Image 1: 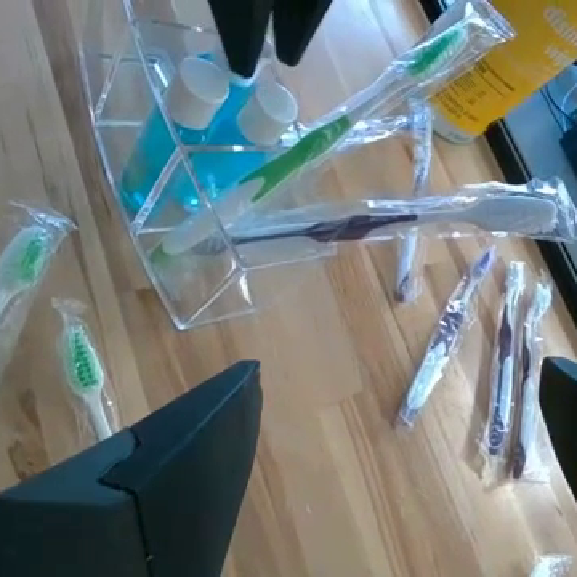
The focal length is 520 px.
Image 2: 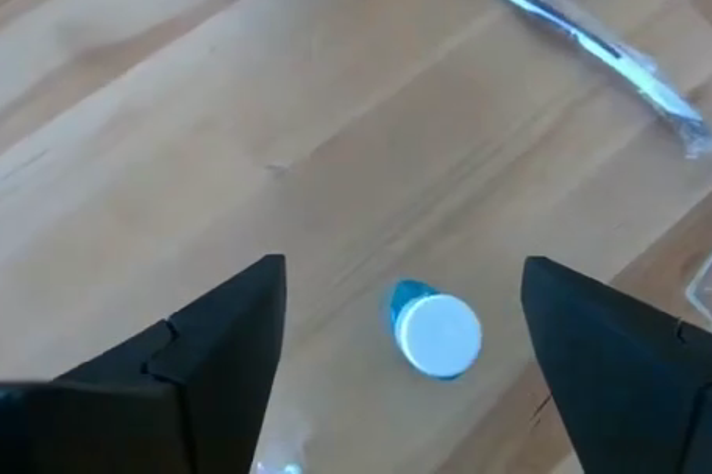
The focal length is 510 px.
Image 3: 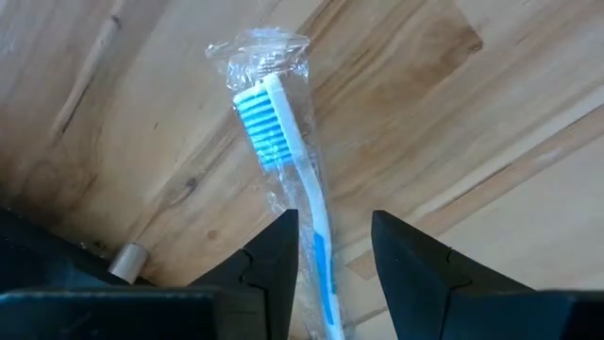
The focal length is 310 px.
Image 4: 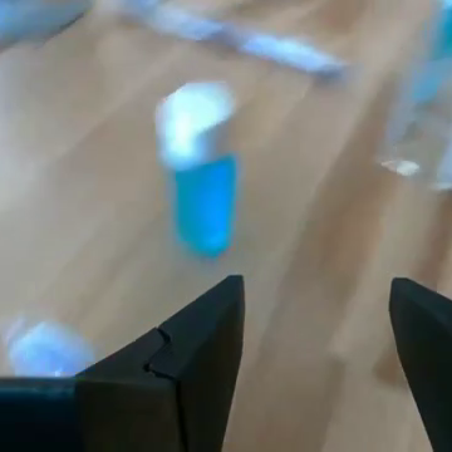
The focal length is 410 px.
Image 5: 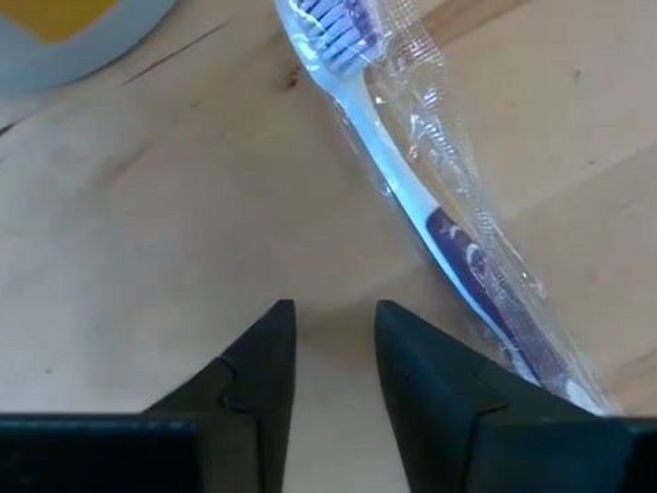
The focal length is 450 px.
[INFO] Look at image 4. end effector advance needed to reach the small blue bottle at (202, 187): 7 cm
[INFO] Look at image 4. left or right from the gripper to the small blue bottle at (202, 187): left
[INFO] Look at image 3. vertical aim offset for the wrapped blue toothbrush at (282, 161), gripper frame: 2 cm up
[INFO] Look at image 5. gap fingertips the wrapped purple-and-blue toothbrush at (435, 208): 4 cm
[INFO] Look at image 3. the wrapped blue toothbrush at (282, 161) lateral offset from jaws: 2 cm left
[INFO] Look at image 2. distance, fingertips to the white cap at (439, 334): 4 cm
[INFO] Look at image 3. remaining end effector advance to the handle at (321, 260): 2 cm
